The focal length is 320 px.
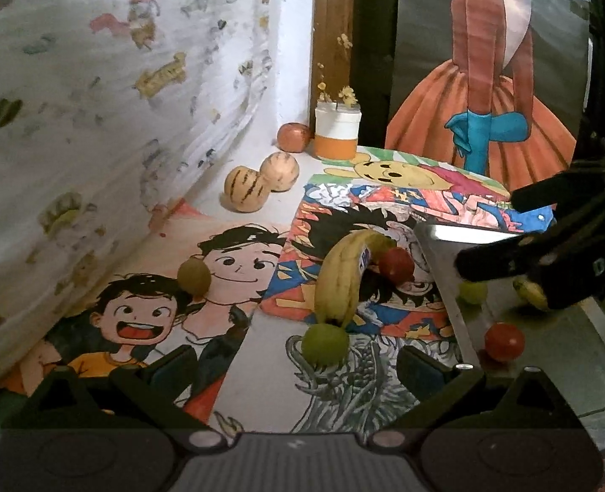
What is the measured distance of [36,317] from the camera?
0.14 meters

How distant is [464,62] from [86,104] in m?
0.84

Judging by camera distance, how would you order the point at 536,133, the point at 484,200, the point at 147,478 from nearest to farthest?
the point at 147,478 → the point at 484,200 → the point at 536,133

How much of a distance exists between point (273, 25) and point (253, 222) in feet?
1.41

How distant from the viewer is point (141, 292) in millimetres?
219

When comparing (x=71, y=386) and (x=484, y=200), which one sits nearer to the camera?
(x=71, y=386)

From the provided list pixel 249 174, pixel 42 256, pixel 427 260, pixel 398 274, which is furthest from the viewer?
pixel 249 174

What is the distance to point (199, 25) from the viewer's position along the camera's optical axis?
23.5 cm

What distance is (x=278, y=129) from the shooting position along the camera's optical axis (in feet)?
2.06

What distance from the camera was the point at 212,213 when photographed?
34.2 centimetres

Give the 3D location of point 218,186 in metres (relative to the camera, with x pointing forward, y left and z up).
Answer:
(0.401, 0.111, 0.080)

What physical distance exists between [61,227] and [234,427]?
0.501ft

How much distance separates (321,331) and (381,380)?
47 mm

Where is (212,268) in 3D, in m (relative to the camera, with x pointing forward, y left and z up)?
(0.259, 0.077, -0.019)

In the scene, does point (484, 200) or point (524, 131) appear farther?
point (524, 131)

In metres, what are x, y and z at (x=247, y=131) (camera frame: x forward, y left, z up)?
(0.490, 0.090, 0.190)

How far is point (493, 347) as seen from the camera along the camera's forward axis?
175 millimetres

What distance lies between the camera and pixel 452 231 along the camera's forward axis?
33.0cm

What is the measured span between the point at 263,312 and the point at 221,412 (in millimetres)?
82

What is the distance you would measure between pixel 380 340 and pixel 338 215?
7.48 inches

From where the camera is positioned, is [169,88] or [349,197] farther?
[349,197]

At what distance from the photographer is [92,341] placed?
16.9 centimetres

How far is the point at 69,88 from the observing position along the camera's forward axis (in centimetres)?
12.9
